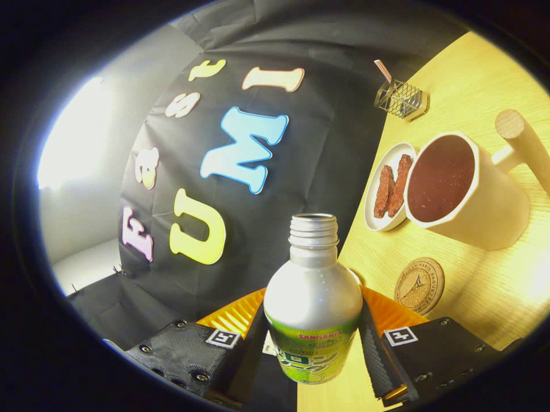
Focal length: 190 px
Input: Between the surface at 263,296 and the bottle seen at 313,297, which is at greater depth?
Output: the surface at 263,296
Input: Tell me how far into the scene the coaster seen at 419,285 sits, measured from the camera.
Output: about 13.0 cm
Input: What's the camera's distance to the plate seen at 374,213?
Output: about 31.3 cm
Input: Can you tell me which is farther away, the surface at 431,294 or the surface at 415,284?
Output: the surface at 415,284
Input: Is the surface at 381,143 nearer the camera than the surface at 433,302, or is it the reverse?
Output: the surface at 433,302
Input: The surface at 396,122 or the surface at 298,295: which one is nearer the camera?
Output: the surface at 298,295
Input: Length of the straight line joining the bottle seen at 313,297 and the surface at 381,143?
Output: about 60.6 cm
